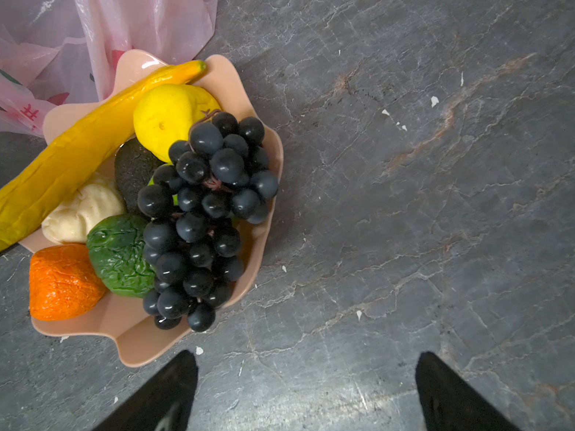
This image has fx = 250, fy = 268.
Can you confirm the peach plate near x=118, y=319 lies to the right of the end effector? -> no
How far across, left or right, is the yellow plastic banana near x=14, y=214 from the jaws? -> 18.8 centimeters left
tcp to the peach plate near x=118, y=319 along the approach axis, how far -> 9.2 centimeters
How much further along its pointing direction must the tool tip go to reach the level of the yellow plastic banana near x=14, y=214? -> 8.5 centimeters
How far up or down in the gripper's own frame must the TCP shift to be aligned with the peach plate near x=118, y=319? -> 7.7 centimeters down
